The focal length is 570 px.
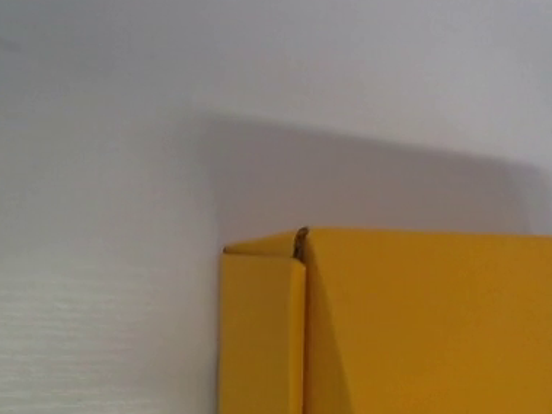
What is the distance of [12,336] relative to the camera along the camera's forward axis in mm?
142

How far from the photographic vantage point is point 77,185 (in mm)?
153

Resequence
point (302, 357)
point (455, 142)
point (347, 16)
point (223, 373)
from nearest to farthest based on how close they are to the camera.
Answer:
point (302, 357), point (223, 373), point (347, 16), point (455, 142)

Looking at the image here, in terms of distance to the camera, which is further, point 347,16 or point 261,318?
point 347,16

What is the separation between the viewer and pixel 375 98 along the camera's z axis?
209 millimetres

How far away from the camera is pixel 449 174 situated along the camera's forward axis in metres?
0.23

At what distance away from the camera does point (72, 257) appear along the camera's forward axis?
0.15 metres

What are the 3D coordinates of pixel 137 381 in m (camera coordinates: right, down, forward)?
(-0.039, 0.049, 0.158)

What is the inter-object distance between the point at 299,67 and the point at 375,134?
0.04 m

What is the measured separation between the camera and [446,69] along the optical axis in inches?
9.02

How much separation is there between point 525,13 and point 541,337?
160 millimetres

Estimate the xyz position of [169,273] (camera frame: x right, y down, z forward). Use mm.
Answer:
(-31, 19, 165)

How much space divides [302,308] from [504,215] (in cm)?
13.9

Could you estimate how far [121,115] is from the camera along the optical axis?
0.525ft

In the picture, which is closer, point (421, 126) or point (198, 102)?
point (198, 102)

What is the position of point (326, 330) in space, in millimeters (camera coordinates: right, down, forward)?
(12, 29, 134)

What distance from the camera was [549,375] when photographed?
15.6cm

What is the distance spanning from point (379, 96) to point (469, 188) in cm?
5.8

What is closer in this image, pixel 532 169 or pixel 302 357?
pixel 302 357

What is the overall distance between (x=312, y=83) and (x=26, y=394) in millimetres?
128

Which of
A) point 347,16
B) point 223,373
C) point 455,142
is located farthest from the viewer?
point 455,142

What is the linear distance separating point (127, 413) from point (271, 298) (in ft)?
0.17

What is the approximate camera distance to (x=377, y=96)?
21.0 cm
